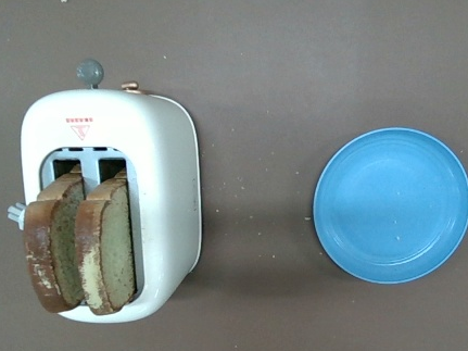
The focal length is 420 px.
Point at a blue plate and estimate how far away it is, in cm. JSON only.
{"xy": [391, 199], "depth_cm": 54.2}
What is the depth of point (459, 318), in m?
0.58
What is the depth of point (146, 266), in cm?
39.4
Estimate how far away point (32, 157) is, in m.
0.37
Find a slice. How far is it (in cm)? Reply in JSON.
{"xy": [102, 226], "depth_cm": 32.7}
